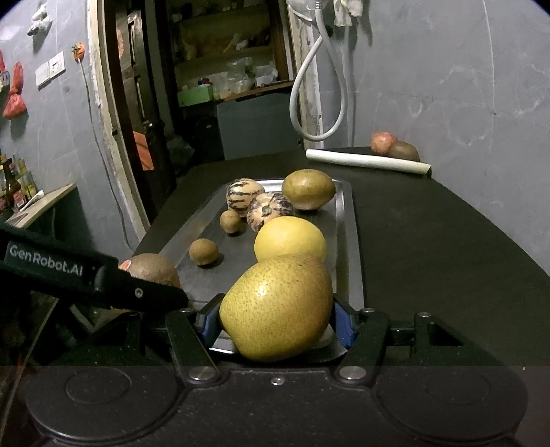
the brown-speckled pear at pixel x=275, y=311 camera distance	10.4 cm
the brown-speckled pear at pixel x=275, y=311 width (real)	5.3 cm
